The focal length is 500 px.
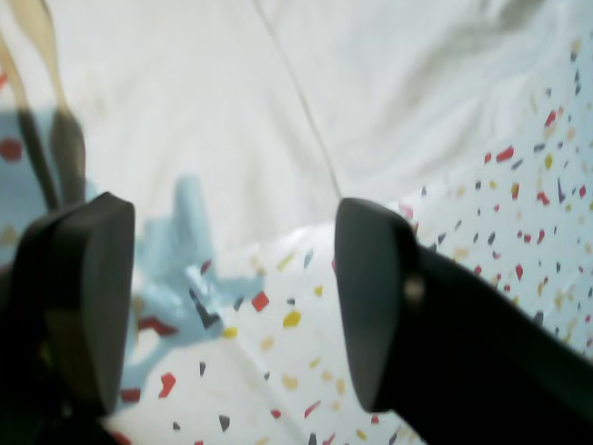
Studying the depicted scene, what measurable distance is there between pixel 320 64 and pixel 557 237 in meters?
0.279

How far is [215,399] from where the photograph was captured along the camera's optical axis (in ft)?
0.834

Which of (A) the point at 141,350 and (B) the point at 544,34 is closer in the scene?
(A) the point at 141,350

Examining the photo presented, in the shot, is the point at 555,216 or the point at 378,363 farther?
the point at 555,216

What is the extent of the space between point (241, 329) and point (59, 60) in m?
0.154

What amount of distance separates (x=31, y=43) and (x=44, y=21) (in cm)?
1.0

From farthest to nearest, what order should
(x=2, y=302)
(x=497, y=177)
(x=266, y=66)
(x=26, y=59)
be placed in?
(x=497, y=177), (x=266, y=66), (x=26, y=59), (x=2, y=302)

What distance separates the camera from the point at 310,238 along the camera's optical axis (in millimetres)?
281

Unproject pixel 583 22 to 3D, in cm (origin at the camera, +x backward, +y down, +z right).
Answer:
(-40.7, -14.7, 20.8)

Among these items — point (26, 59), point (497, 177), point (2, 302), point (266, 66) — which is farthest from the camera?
point (497, 177)

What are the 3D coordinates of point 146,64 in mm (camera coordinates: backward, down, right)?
(-213, -68, -65)

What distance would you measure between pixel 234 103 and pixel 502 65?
0.205 m

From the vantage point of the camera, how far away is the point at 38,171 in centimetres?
19.1

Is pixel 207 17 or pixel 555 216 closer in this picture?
pixel 207 17

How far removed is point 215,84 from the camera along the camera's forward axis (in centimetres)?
23.3

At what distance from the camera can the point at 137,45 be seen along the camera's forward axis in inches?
8.23

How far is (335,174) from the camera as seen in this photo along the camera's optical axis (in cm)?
28.4

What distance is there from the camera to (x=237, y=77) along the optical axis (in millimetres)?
240

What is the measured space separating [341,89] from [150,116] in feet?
0.362

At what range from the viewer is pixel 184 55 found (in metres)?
0.222

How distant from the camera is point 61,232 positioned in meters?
0.077

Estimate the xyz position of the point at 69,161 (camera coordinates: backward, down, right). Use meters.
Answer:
(-0.198, -0.025, -0.094)

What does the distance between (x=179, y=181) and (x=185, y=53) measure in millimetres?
57
